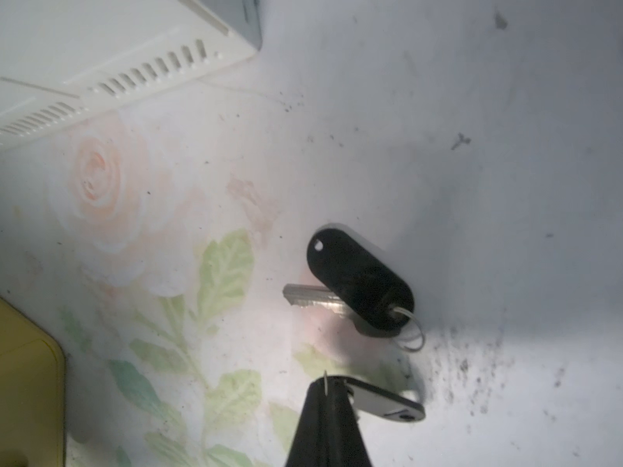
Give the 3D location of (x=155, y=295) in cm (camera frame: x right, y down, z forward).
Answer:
(-8.9, 3.4, 15.3)

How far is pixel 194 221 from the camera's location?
0.437 feet

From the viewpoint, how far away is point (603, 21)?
0.229ft

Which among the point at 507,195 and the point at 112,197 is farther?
the point at 112,197

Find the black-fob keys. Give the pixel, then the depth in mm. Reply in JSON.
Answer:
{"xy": [360, 278], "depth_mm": 104}

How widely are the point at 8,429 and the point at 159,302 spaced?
0.478 ft

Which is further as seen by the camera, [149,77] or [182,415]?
[182,415]

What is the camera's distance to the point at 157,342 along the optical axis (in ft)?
0.526

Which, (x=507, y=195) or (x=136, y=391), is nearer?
(x=507, y=195)

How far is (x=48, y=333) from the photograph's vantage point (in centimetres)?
20.3

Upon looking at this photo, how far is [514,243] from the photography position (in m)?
0.086

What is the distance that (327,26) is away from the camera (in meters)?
0.095

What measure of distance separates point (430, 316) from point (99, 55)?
149mm

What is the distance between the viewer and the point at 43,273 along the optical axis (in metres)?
0.188

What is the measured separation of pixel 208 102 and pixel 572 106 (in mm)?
130

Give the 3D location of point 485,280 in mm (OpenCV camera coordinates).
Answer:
(62, 16, 91)

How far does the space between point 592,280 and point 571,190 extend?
0.092 feet

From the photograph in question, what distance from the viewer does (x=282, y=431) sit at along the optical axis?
0.138m
